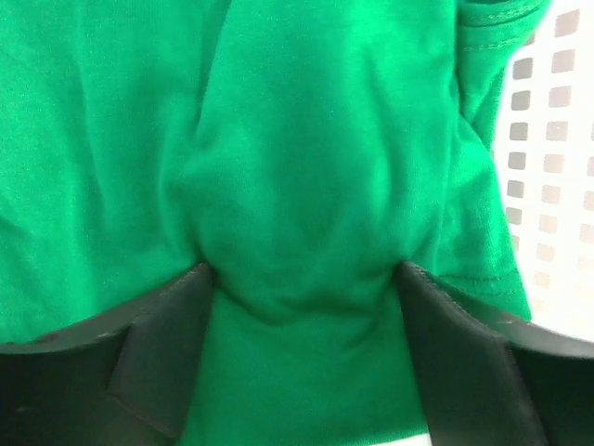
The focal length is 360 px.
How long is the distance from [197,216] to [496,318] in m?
0.094

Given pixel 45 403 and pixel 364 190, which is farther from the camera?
pixel 364 190

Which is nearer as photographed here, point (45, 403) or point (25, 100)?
point (45, 403)

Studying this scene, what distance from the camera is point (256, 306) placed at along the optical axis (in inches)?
5.11

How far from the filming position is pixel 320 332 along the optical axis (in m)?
0.133

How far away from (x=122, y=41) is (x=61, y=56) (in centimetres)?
2.2

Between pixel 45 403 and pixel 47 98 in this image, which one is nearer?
pixel 45 403

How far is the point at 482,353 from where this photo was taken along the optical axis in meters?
0.077

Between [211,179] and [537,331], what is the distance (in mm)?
97

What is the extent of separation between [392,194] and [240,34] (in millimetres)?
70

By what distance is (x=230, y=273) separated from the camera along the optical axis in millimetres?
128

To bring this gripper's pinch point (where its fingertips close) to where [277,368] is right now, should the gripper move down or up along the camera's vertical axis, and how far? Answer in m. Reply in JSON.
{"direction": "down", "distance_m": 0.034}

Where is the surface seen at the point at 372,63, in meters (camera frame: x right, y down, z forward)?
(0.023, -0.051, 0.115)

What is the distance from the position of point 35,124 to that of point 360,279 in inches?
4.88

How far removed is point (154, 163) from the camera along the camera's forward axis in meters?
0.124

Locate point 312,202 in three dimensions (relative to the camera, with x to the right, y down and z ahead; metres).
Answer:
(0.004, -0.007, 0.123)

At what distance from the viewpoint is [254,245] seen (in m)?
0.123

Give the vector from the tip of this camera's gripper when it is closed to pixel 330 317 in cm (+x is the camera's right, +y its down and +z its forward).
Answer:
(1.0, 1.5, -1.7)

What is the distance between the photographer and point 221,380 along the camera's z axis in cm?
13.2

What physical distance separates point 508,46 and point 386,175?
58 millimetres

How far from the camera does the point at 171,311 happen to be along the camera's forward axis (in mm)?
104

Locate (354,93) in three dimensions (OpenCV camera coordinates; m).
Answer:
(0.017, -0.041, 0.115)

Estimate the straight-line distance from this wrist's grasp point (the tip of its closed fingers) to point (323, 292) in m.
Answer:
0.024

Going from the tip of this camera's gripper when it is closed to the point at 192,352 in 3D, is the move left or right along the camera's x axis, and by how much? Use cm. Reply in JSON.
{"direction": "left", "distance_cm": 3.8}

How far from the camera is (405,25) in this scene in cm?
11.4
